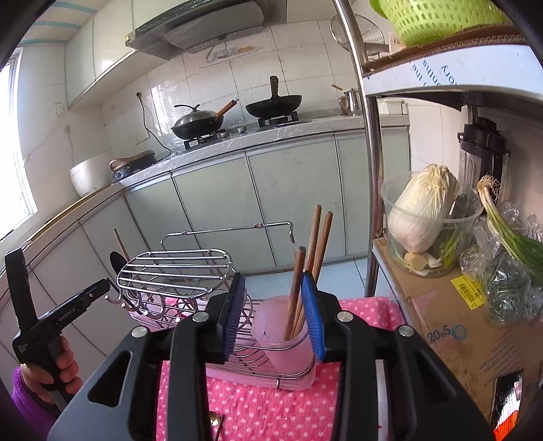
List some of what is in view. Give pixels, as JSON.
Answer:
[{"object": "chrome wire rack", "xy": [190, 271]}, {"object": "brown cardboard box", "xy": [451, 326]}]

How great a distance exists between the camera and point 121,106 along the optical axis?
122.7 cm

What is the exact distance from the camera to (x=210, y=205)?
1.01m

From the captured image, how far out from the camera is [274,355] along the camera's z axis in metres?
0.20

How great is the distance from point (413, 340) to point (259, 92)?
1489 millimetres

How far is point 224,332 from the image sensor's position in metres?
0.07

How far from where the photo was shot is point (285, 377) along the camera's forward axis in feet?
0.78

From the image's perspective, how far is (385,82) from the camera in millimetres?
244

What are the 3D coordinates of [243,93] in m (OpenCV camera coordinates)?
(-0.198, -0.888, 1.219)

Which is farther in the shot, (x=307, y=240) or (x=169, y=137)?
(x=169, y=137)

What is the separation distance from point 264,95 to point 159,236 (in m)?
1.14

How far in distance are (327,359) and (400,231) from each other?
0.35 meters

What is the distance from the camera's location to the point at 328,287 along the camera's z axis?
1039 millimetres

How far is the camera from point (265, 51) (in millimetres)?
1060

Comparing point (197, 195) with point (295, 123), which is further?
point (197, 195)

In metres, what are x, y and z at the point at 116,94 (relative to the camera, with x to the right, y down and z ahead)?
(-1.350, -1.120, 1.168)

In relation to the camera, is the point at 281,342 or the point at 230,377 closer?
the point at 281,342

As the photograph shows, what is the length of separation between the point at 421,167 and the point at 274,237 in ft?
2.67
